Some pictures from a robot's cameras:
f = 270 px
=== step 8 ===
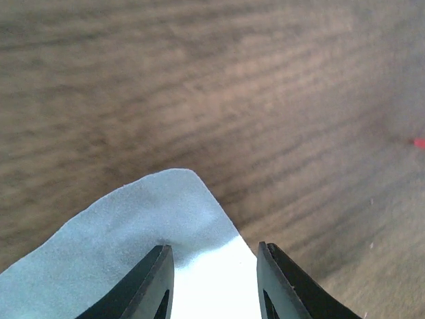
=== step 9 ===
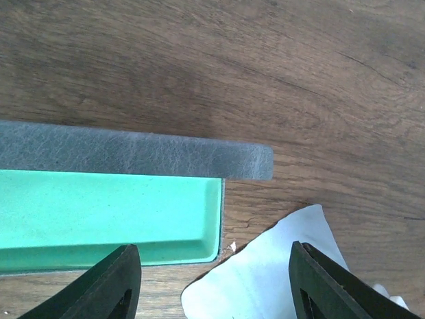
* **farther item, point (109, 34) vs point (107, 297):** point (109, 34)
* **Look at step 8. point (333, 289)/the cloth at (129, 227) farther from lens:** point (333, 289)
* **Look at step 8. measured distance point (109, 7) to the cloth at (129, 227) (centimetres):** 6.7
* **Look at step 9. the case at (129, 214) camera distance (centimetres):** 18.3
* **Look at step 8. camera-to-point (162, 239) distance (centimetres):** 9.5
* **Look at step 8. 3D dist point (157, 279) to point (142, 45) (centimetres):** 6.8
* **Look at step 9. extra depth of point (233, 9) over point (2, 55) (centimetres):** 5.0
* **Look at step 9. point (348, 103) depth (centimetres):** 24.8
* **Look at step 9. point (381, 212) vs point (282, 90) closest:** point (282, 90)
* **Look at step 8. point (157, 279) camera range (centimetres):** 7.2
